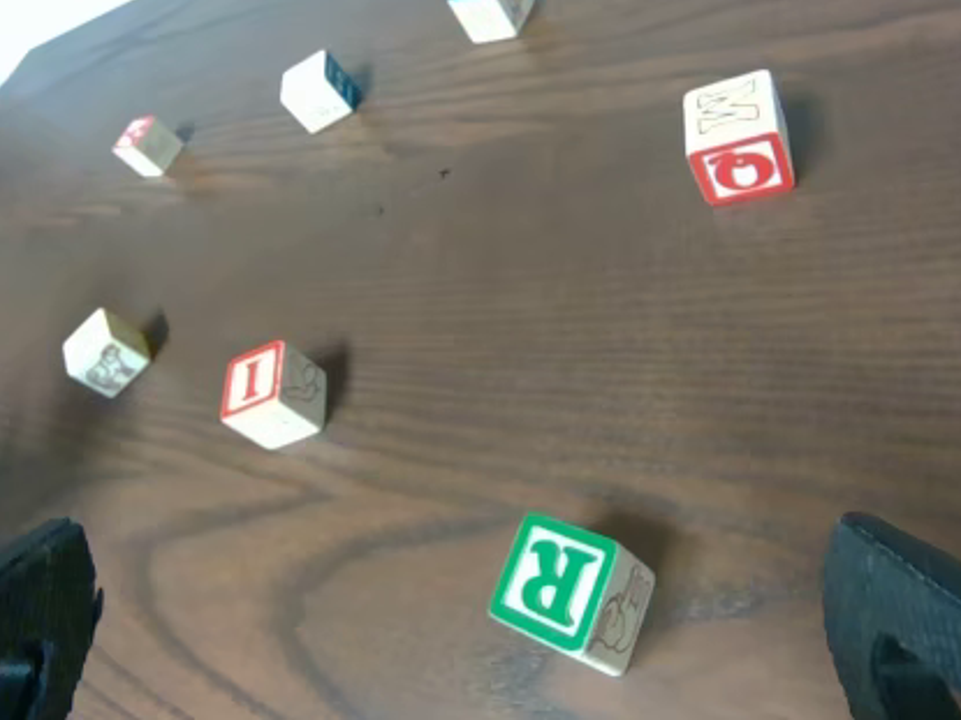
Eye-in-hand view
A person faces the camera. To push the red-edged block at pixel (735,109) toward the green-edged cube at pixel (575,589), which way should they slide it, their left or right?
right

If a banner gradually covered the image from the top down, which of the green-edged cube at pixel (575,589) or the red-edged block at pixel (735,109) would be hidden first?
the red-edged block

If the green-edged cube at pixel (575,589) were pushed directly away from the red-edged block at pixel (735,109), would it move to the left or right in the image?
left

